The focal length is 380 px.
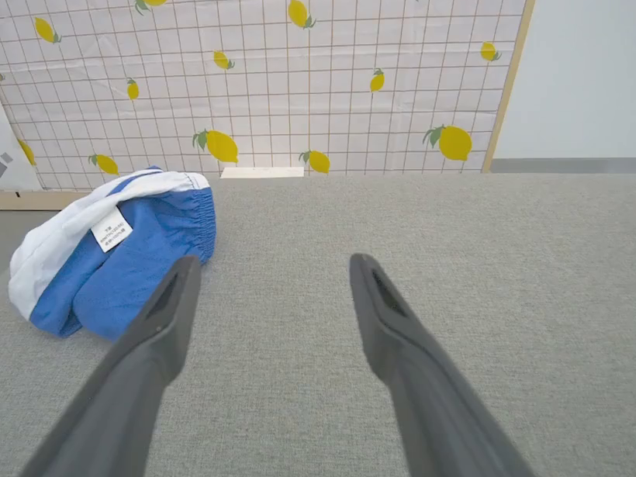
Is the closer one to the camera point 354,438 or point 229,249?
point 354,438

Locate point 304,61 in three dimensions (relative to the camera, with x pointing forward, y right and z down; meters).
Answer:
(0.857, -0.033, -0.402)

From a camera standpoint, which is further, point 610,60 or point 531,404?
point 610,60

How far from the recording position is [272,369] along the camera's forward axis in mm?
253

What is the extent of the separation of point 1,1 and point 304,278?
98.5cm

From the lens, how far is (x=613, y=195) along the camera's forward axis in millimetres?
461

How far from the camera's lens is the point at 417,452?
6.8cm

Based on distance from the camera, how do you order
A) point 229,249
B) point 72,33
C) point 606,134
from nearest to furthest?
point 229,249 < point 72,33 < point 606,134

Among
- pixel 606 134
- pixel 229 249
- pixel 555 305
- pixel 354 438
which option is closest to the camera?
pixel 354 438

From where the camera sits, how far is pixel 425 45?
855mm

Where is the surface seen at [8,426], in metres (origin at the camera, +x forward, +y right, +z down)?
(0.214, -0.202, 0.125)

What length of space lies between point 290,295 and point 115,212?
0.15m

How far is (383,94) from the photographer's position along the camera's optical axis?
2.986 feet

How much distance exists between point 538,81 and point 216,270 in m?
1.09

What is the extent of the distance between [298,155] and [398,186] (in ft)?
1.82

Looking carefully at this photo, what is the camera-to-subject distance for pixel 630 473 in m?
0.22

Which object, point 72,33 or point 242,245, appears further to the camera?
point 72,33

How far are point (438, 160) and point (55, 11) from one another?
3.202 ft

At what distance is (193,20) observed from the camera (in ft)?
2.59

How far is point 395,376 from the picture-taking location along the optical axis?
0.08 m

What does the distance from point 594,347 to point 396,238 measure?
0.16 meters

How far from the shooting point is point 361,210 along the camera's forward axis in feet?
1.37

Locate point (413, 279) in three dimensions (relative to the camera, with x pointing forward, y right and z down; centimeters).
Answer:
(32.5, 7.7, 3.3)
